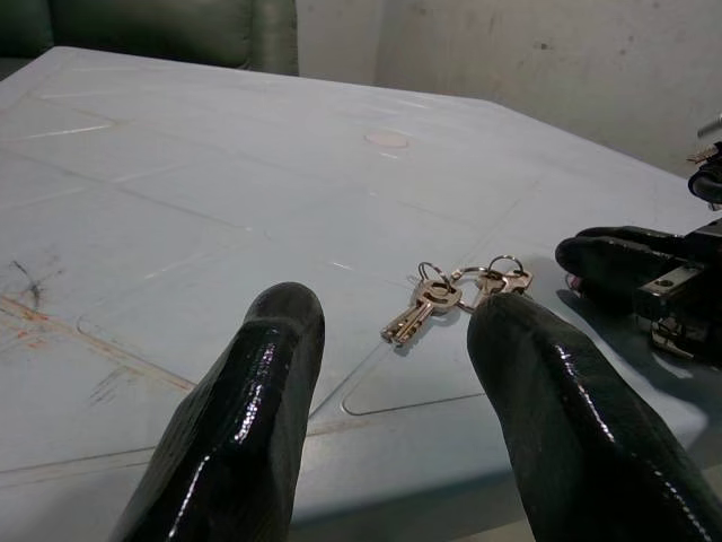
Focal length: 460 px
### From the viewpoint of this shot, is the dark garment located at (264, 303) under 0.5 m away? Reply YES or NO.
not visible

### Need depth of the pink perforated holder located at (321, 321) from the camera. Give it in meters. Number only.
pink perforated holder not visible

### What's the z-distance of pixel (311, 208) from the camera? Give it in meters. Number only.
0.317

